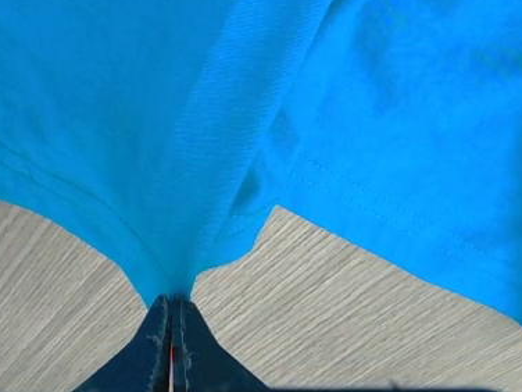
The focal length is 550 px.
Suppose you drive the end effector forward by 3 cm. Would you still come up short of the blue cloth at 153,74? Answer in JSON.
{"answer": true}
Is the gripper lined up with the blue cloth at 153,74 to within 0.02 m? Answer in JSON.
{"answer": false}
